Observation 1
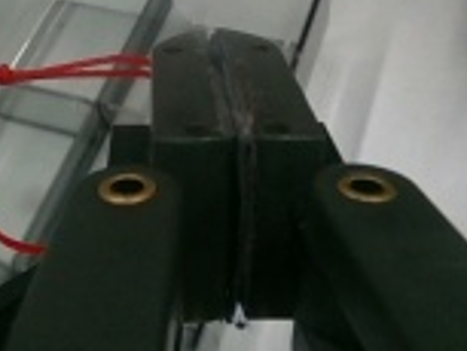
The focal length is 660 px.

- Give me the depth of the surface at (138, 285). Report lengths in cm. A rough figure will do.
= 6
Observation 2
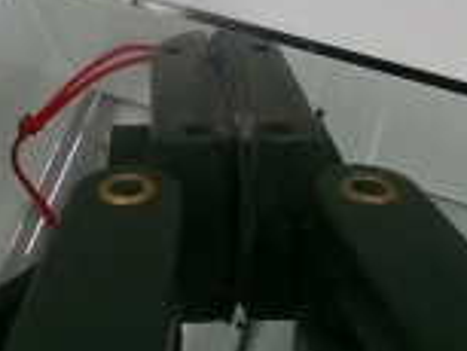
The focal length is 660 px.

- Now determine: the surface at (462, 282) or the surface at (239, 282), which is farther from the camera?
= surface at (239, 282)
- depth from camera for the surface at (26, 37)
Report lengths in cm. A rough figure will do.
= 12
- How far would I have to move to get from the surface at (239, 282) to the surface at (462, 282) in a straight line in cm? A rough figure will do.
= 3
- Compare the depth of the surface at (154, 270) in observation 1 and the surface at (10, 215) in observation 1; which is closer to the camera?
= surface at (154, 270) in observation 1
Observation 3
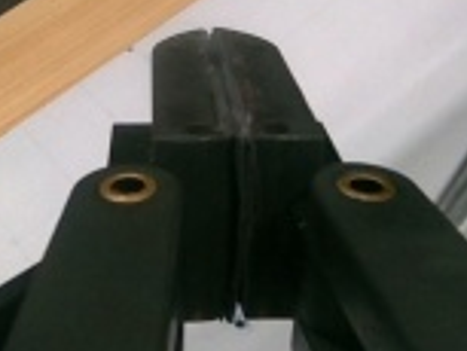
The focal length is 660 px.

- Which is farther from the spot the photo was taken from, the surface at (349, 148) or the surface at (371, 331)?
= surface at (349, 148)
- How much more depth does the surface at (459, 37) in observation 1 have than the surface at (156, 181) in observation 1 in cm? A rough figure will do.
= 17
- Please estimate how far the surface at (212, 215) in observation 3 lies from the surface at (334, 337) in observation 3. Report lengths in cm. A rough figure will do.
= 2
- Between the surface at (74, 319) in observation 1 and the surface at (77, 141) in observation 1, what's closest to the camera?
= surface at (74, 319) in observation 1
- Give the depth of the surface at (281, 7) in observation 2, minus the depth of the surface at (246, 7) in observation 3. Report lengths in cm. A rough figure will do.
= -13
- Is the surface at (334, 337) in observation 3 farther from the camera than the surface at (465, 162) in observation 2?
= Nope.
